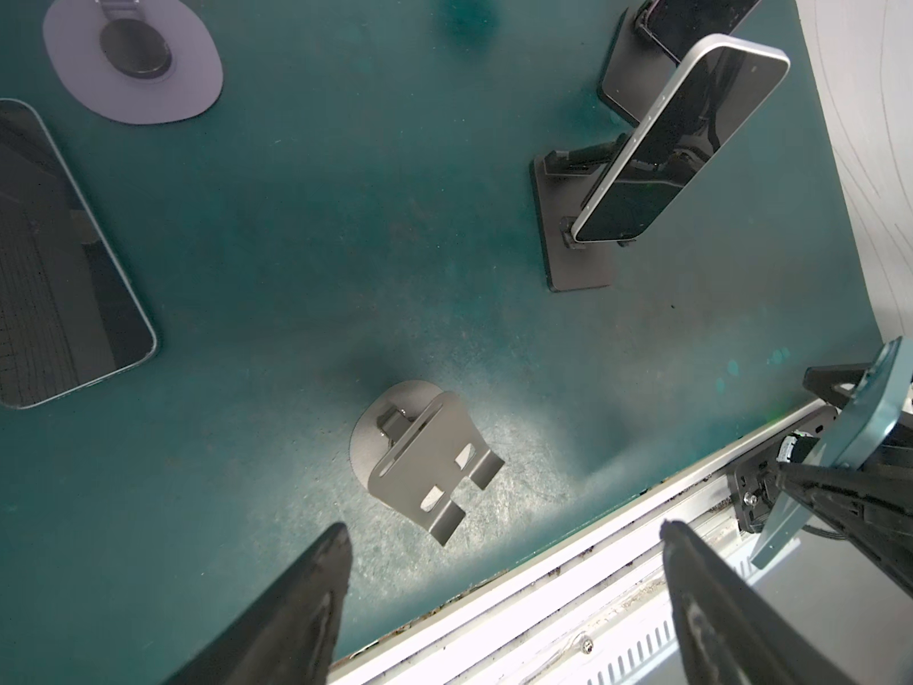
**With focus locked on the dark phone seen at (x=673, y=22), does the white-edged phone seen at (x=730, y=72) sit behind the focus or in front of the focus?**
In front of the focus.

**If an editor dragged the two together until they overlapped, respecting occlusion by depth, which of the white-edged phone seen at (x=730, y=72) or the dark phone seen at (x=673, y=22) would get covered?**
The dark phone.

